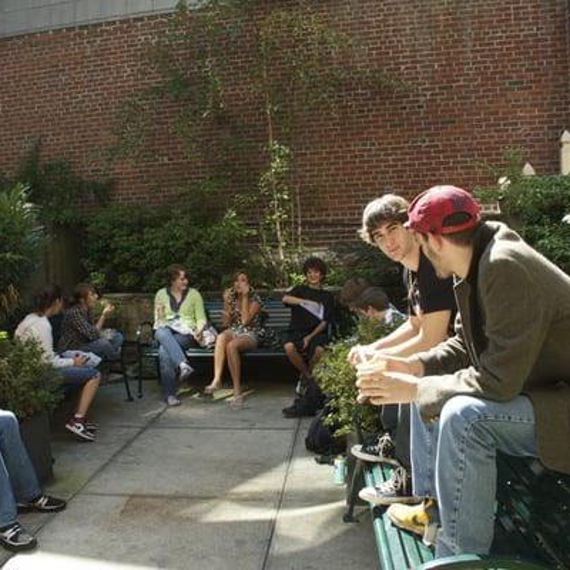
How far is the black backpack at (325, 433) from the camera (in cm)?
485.2
